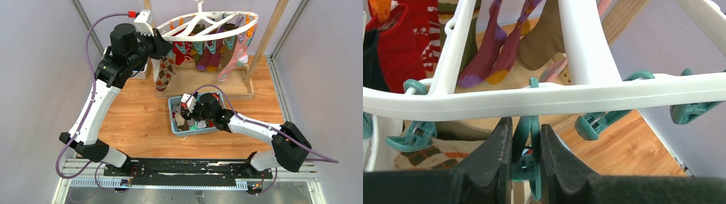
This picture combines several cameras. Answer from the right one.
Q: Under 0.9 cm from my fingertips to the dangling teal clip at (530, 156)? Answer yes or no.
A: no
